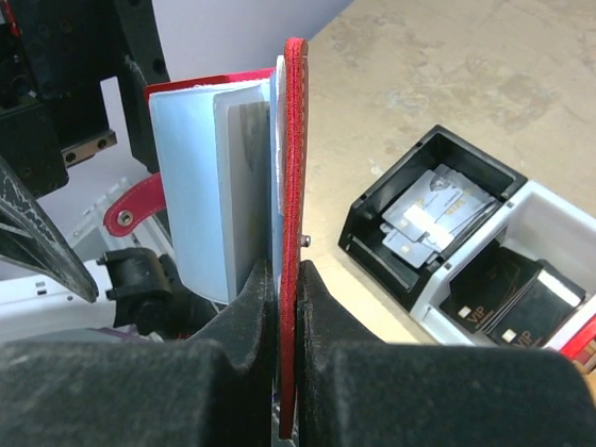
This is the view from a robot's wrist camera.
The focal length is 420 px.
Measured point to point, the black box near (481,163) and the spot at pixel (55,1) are 41 centimeters apart.
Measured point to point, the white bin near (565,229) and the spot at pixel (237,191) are 38 centimeters apart.
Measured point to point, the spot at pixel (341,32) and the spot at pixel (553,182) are 43 centimeters apart.
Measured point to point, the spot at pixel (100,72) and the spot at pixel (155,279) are 31 centimeters apart.
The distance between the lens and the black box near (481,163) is 46 centimeters.
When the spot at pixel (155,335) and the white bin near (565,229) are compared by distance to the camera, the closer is the white bin near (565,229).
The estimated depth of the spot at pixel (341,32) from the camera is 72 centimeters.
